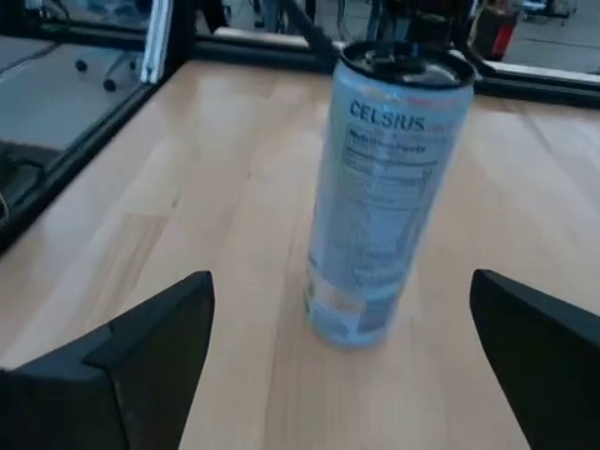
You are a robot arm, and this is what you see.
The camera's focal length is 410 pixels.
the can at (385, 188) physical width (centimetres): 5.3
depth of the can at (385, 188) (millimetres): 168
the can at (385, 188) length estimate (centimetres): 16.1
